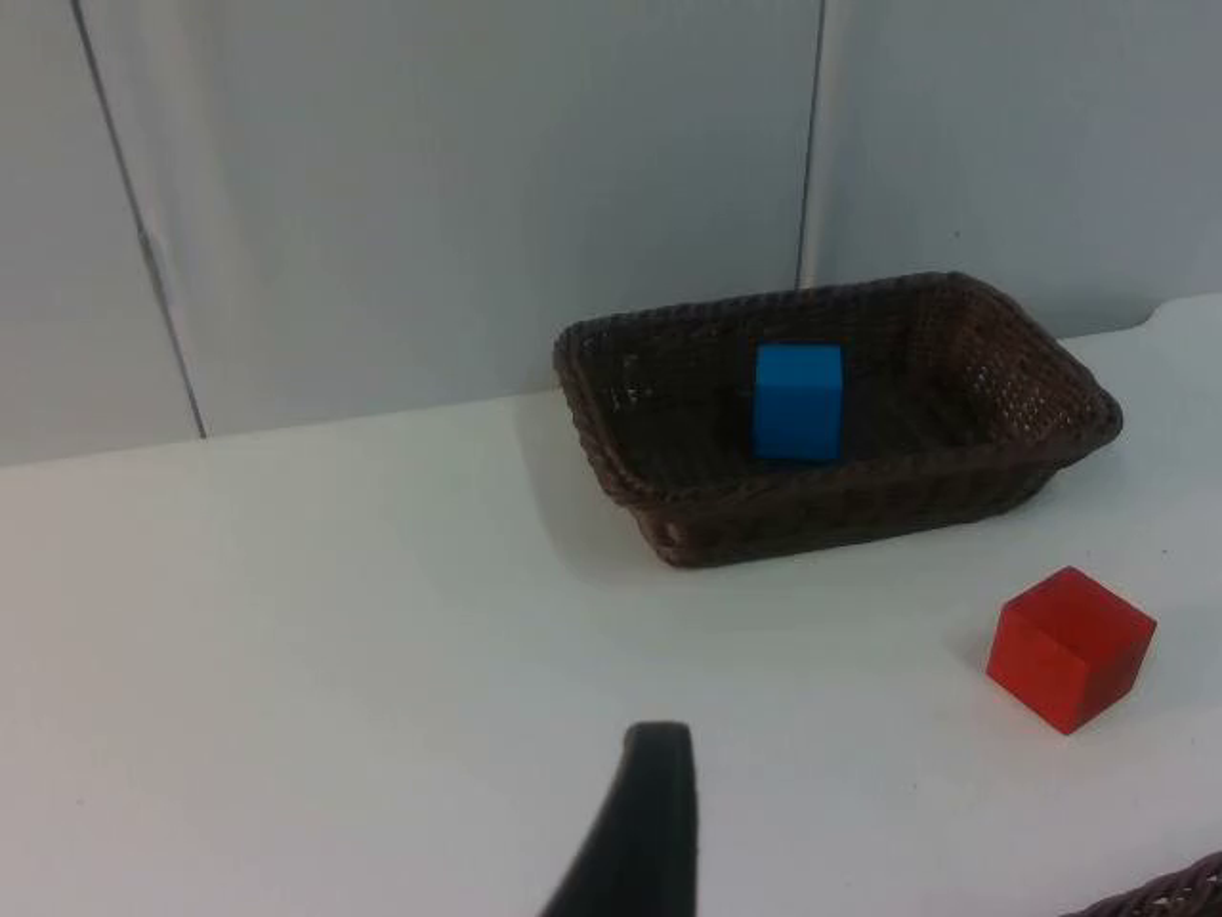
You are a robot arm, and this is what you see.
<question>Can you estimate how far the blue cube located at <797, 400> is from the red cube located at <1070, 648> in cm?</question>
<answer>20.8 centimeters</answer>
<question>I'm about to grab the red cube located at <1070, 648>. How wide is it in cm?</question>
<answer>7.4 centimeters</answer>
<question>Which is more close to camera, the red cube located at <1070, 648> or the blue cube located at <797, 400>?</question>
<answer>The red cube</answer>
